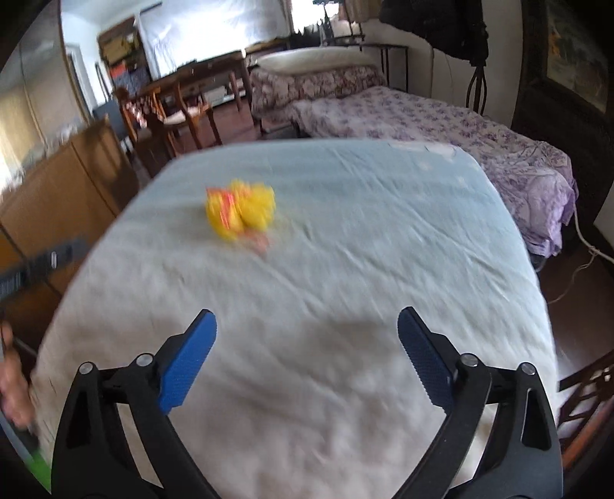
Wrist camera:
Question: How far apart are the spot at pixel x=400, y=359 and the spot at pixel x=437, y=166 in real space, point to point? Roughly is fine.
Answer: ~0.20 m

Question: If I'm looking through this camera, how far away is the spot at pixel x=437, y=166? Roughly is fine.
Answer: Approximately 0.21 m.

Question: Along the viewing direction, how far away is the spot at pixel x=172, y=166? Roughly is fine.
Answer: I'd estimate 0.33 m.

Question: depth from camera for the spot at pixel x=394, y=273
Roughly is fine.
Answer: Somewhere near 0.14 m.

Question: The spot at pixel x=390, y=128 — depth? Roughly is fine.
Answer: Looks like 0.66 m.

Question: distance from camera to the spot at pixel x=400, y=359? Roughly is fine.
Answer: Estimated at 0.11 m.

